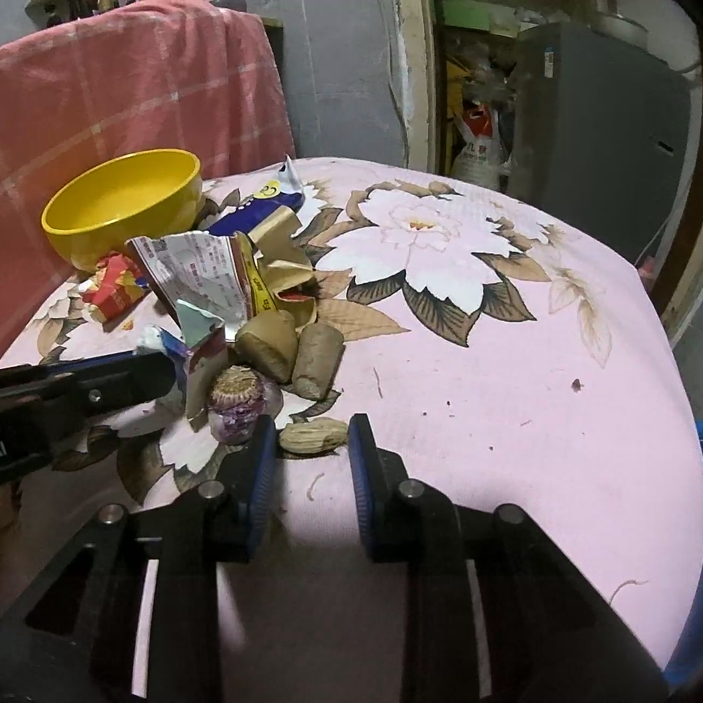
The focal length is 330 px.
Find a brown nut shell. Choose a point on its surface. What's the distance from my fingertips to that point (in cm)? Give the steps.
Where the fingertips would meet: pixel (310, 435), depth ~ 12.9 cm
Brown nut shell: pixel (315, 437), depth ~ 11.8 cm
Ahead = object depth - fingertip depth = 11.8 - 12.9 = -1.1 cm
Right of the fingertips ~ 0.2 cm
Down from the fingertips ~ -0.2 cm
Total distance = sqrt(ahead**2 + right**2 + down**2) = sqrt((-1.1)**2 + 0.2**2 + (-0.2)**2) = 1.1 cm
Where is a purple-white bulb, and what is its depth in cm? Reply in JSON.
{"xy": [239, 406], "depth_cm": 12.7}
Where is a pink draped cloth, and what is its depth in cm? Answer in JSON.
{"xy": [99, 98], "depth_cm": 20.1}
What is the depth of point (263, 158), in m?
0.455
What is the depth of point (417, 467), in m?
0.106
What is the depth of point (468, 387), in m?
0.120
